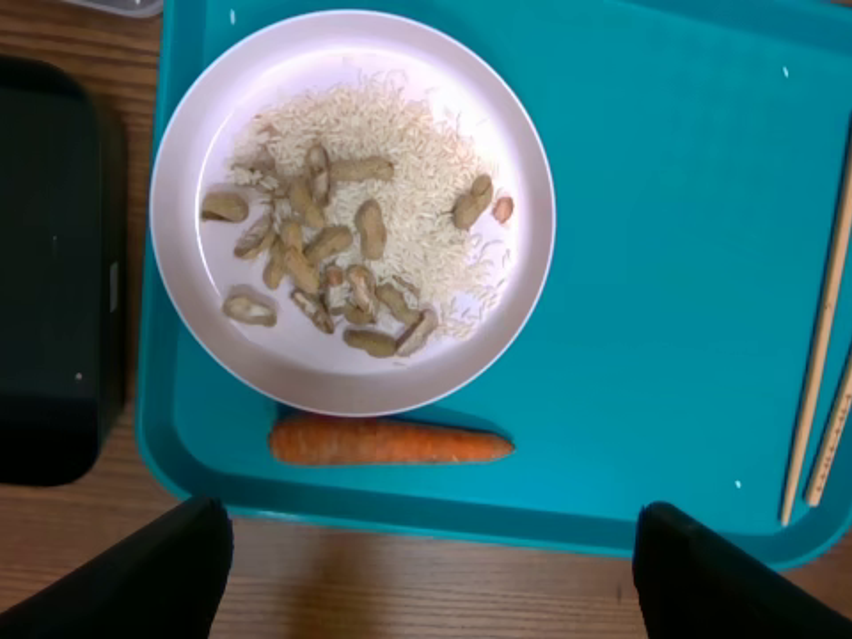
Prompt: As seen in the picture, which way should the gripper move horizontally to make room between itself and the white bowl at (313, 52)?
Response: Right

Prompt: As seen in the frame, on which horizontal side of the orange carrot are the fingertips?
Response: Right

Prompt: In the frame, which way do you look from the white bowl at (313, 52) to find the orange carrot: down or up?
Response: Down

